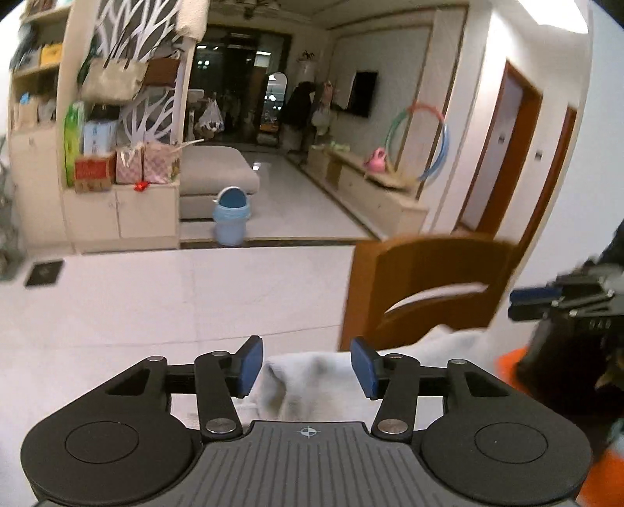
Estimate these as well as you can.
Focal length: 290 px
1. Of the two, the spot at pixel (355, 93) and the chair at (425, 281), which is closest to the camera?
the chair at (425, 281)
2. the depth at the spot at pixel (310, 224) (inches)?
100.5 in
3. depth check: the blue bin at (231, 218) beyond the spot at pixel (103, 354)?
yes
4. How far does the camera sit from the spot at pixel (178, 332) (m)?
1.261 m
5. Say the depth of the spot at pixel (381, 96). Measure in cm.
300.8 cm
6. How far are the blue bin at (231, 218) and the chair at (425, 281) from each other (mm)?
1644 mm
